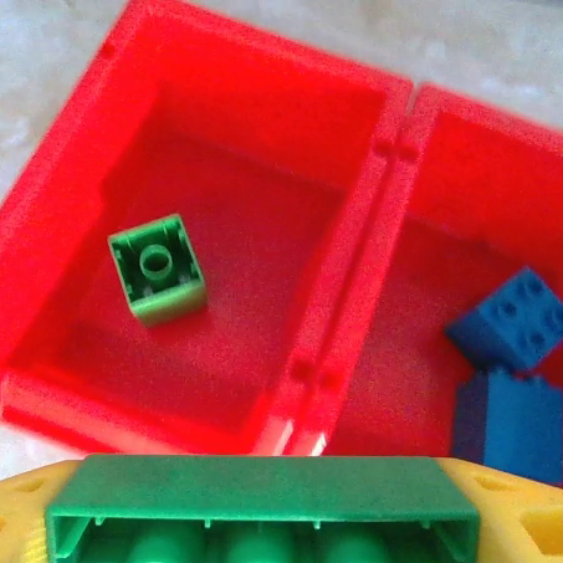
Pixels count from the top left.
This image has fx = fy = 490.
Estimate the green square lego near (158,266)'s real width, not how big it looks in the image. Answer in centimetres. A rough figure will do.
about 3 centimetres
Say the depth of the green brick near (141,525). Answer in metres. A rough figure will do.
about 0.08 metres
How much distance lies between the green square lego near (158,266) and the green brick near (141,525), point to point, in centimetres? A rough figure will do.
about 14 centimetres
